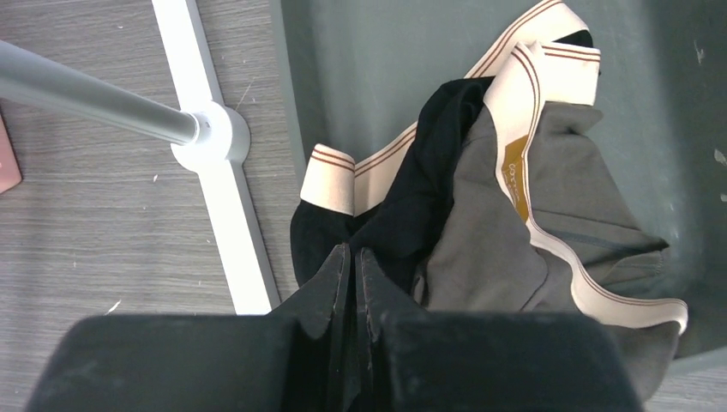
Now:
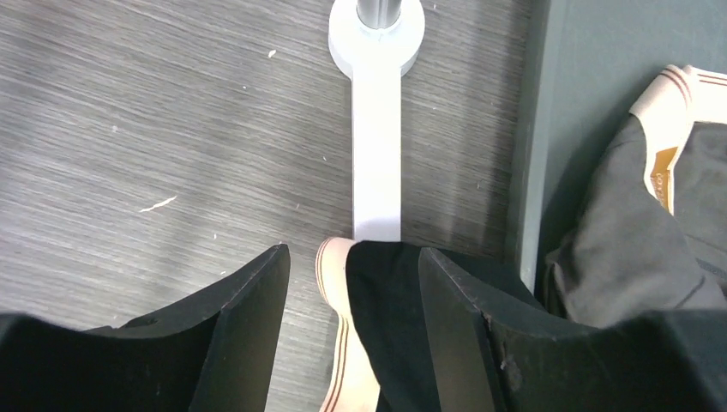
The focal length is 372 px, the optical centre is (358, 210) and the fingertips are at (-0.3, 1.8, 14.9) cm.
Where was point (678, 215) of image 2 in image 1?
[539, 195]
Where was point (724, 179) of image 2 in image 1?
[574, 151]
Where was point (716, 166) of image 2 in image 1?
[565, 142]
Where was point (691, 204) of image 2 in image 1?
[550, 182]
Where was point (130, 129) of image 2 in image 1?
[83, 261]
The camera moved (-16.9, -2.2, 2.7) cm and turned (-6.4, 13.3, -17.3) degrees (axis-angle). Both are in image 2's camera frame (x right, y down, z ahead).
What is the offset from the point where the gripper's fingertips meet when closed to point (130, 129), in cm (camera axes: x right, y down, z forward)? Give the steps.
Match in image 1: (83, 261)
Lens distortion: small
Corrected for the turn = (83, 261) rotated by (6.4, -13.3, 17.3) degrees = (-79, 107)
Parallax in x = -79 − 130 = -209 px
Pixels from centre = -79 − 358 = -437 px
Depth = (focal length × move right − pixels from centre × move ahead) ÷ parallax = (372 × (-16.9) − (-437) × 2.7) ÷ (-209) = (-6286.8 − (-1179.9)) ÷ (-209) = -5106.9 ÷ (-209) = 24.4 cm
Right of the camera ≈ -15.1 cm
Down from the camera ≈ -5.4 cm
From the fingertips = (right, down, depth) − fingertips = (-15.1, -5.4, 24.4) − (-0.3, 1.8, 14.9) = (-14.8, -7.2, 9.5) cm
If I closed now, would that point be between the fingertips? no
